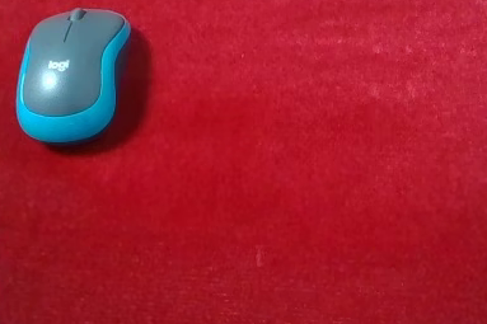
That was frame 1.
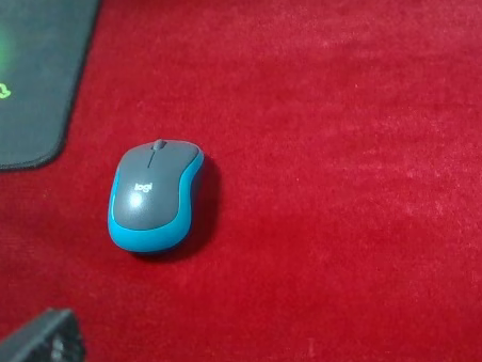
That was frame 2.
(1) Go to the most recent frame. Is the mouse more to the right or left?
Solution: left
